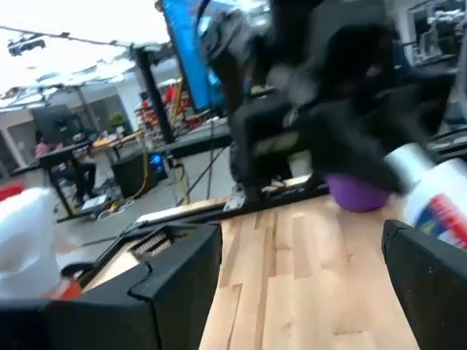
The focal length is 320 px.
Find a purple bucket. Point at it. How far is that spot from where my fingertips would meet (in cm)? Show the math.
Where the fingertips would meet: at (305, 233), depth ≈ 11.0 cm
Purple bucket: at (358, 197), depth ≈ 61.1 cm
Ahead = object depth − fingertip depth = 61.1 − 11.0 = 50.1 cm
Right of the fingertips ≈ 14.9 cm
Down from the fingertips ≈ 1.9 cm
Distance = √(ahead² + right² + down²) = √(50.1² + 14.9² + 1.9²) = 52.3 cm
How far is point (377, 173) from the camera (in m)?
0.202
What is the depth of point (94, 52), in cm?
464.3
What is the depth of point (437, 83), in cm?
25.4
